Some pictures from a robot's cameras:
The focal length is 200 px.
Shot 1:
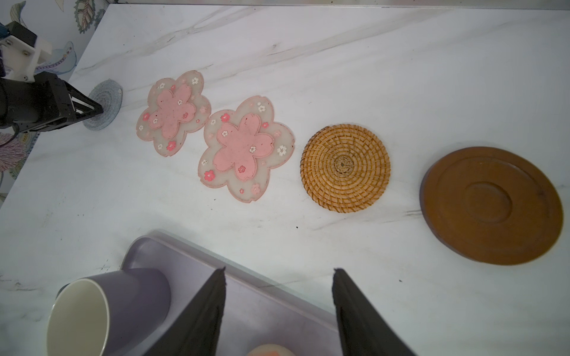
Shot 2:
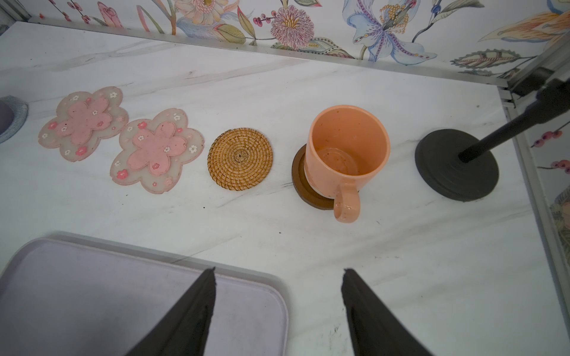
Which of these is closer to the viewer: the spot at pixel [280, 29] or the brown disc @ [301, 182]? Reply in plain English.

Between the spot at pixel [280, 29] and the brown disc @ [301, 182], the lens is nearest to the brown disc @ [301, 182].

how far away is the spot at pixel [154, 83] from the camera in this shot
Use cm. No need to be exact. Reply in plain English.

The distance from the camera to the spot at pixel [154, 83] is 40 centimetres.

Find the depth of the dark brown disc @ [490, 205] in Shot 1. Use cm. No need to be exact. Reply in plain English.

Relative to the camera, the dark brown disc @ [490, 205] in Shot 1 sits at a depth of 20 centimetres.

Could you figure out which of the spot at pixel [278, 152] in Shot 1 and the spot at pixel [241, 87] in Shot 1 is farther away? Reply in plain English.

Out of the spot at pixel [278, 152] in Shot 1 and the spot at pixel [241, 87] in Shot 1, the one further from the camera is the spot at pixel [241, 87] in Shot 1.

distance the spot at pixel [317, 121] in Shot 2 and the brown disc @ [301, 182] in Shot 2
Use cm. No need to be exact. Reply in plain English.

The distance separating the spot at pixel [317, 121] in Shot 2 and the brown disc @ [301, 182] in Shot 2 is roughly 10 centimetres.

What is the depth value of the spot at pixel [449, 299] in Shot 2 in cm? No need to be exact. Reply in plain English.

The image puts the spot at pixel [449, 299] in Shot 2 at a depth of 25 centimetres.

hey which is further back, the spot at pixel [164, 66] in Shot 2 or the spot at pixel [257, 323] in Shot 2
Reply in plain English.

Measured from the camera, the farther of the spot at pixel [164, 66] in Shot 2 and the spot at pixel [257, 323] in Shot 2 is the spot at pixel [164, 66] in Shot 2.

